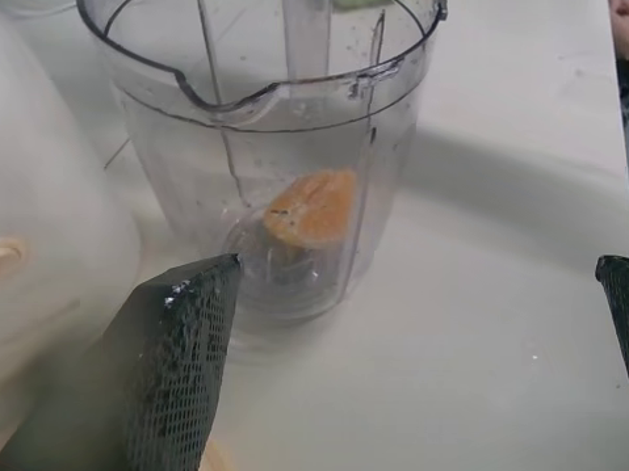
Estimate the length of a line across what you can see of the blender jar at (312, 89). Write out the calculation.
Real span: about 11.2 cm
Edge pixels: (141, 159), (430, 42)
Span in the image = sqrt((430 - 141)^2 + (159 - 42)^2) = 312 px
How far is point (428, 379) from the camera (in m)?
0.28
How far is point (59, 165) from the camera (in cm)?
22.3
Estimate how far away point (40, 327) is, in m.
0.25
